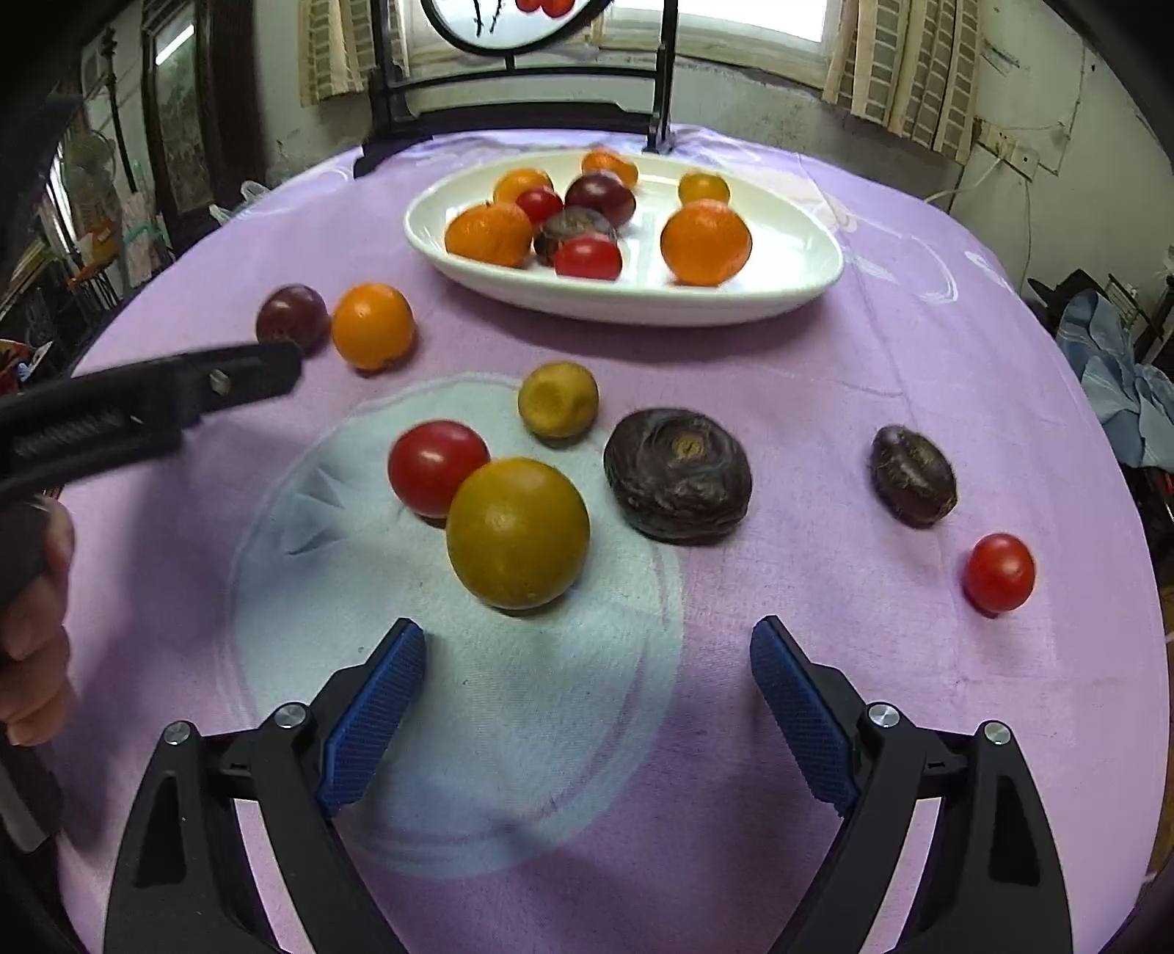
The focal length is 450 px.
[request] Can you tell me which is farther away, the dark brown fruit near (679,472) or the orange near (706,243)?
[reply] The orange lies farther out.
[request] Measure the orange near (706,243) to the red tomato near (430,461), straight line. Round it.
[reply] My estimate is 6 inches.
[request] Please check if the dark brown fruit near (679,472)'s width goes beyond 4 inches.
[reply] Nope.
